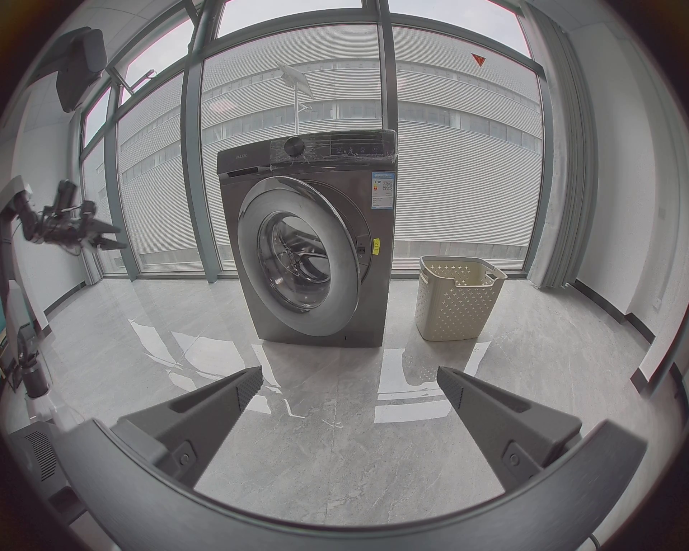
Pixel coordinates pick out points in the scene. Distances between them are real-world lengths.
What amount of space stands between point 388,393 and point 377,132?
85.3 centimetres

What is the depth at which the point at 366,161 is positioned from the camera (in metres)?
0.480

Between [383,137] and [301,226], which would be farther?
[301,226]

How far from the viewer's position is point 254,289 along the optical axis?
696 mm

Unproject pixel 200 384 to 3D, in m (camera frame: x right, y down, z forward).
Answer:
(-0.608, 0.458, 0.588)

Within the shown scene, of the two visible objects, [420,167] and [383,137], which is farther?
[420,167]

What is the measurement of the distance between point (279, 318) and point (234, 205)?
0.460 m

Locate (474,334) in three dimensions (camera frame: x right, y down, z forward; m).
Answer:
(0.637, 0.293, 0.788)

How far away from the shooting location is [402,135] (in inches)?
39.31

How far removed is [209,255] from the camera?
1.368 metres

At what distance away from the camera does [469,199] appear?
46.32 inches

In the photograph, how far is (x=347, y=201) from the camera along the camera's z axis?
0.539 meters

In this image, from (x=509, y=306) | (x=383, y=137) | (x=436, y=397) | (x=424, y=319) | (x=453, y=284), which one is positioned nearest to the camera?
(x=383, y=137)

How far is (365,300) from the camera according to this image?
68.8 centimetres

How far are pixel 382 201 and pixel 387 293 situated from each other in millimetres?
321

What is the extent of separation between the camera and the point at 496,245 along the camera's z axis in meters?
1.327

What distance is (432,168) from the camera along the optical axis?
1.097 meters

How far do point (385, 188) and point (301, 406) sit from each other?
30.29 inches

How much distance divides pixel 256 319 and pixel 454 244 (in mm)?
1457

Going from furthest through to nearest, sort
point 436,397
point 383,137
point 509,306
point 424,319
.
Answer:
1. point 509,306
2. point 424,319
3. point 436,397
4. point 383,137

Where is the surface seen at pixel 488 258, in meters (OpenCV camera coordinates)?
(1.252, -0.146, 1.388)

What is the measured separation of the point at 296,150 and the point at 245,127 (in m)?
1.071
